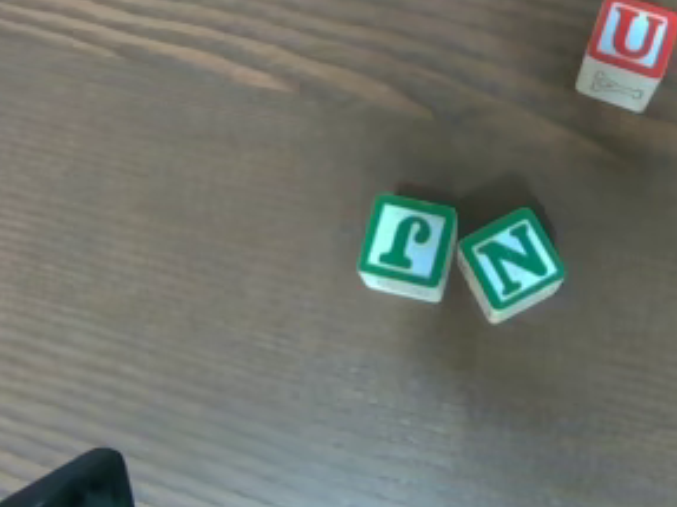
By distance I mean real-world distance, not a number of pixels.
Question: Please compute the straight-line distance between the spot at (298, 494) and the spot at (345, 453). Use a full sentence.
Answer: The real-world distance between the spot at (298, 494) and the spot at (345, 453) is approximately 22 mm.

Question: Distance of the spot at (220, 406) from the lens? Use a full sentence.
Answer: From where the picture was taken, the spot at (220, 406) is about 297 mm away.

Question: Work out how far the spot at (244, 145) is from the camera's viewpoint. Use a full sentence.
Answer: The spot at (244, 145) lies at roughly 321 mm from the camera.

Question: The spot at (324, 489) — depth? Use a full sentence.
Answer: The z-distance from the camera to the spot at (324, 489) is 284 mm.

